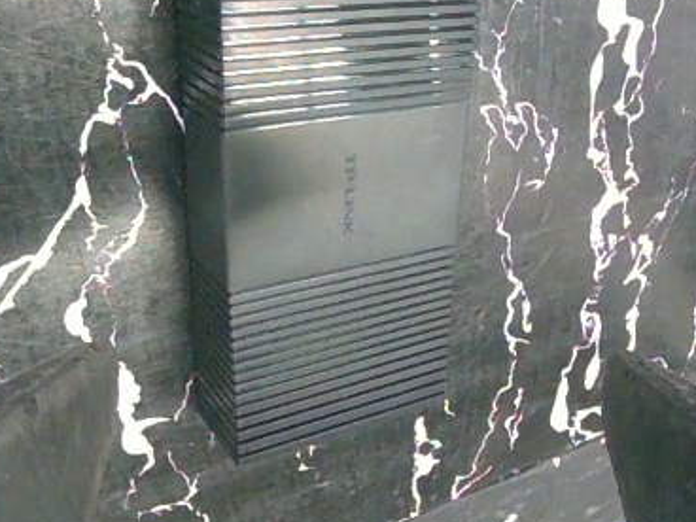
distance from camera to the surface at (396, 400)?
a: 9 inches
b: 15 inches
a: 9 inches
distance from camera to the surface at (288, 471)?
a: 10 inches
b: 5 inches
a: 10 inches
distance from camera to the surface at (231, 282)?
a: 7 inches
b: 2 inches
c: 4 inches
a: 7 inches
distance from camera to the surface at (592, 409)?
a: 6 inches
b: 3 inches
c: 26 inches
d: 13 inches
d: 13 inches
distance from camera to the surface at (248, 297)?
a: 15 inches
b: 8 inches
b: 8 inches
distance from camera to the surface at (445, 14)?
a: 2 inches
b: 3 inches
c: 5 inches
d: 7 inches
d: 7 inches
Find the distance between the surface at (212, 163) and the camera.
a: 7 inches
b: 3 inches
a: 7 inches
